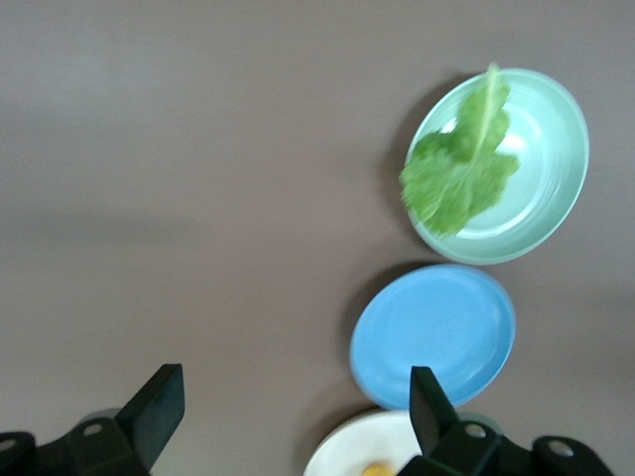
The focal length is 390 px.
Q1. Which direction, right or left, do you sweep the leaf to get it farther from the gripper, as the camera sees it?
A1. right

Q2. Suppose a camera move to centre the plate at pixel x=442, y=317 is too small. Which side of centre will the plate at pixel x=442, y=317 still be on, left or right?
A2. right

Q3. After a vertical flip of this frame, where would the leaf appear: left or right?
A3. right

